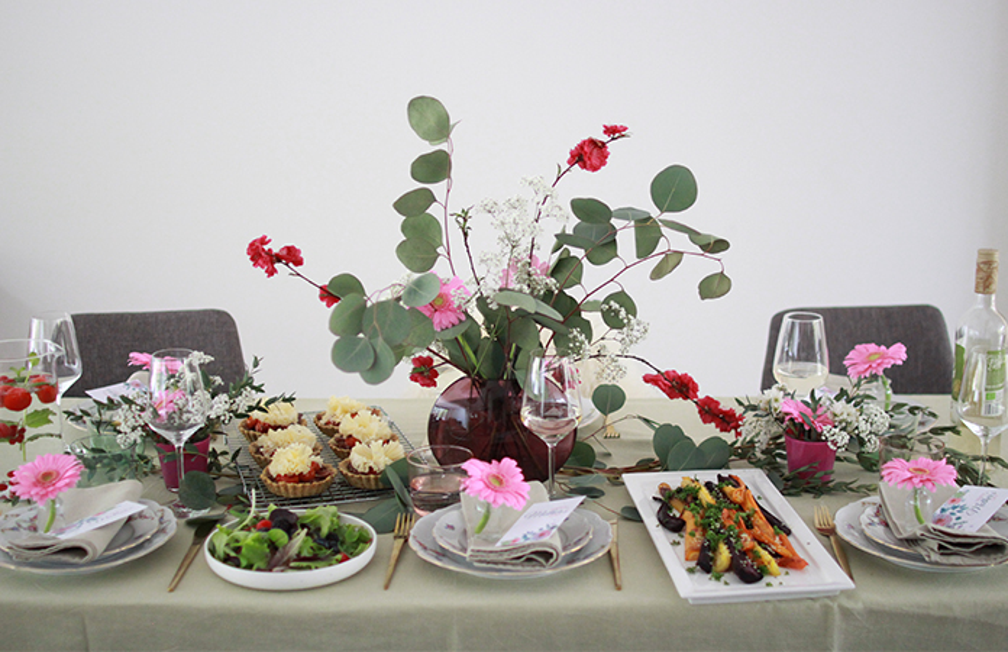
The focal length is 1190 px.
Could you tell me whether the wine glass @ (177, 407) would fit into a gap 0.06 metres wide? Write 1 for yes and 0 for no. 0
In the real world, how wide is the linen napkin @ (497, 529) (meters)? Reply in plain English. About 0.13 metres, judging by the image.
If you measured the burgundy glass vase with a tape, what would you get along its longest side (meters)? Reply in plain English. It's 0.23 metres long.
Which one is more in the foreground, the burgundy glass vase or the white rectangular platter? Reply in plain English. That would be the white rectangular platter.
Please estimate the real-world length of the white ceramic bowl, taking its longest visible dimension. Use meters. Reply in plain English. It comes to about 0.20 metres.
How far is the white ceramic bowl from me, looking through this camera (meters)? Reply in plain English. About 1.53 metres.
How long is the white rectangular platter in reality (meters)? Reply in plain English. Around 0.33 metres long.
